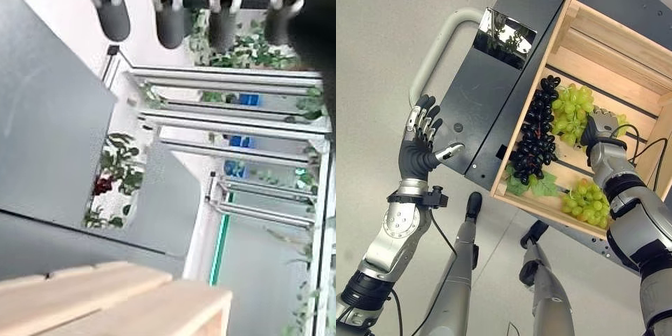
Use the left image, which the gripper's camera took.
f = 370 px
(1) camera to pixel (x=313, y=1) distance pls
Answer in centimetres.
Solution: 5.8 cm
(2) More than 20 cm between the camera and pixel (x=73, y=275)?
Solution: yes
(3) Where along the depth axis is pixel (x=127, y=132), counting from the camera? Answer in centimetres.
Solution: 45.9 cm
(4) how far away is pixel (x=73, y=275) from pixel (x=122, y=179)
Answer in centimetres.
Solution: 13.5 cm
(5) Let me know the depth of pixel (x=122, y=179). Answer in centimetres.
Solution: 45.6 cm
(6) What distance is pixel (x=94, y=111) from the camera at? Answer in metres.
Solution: 0.392 m
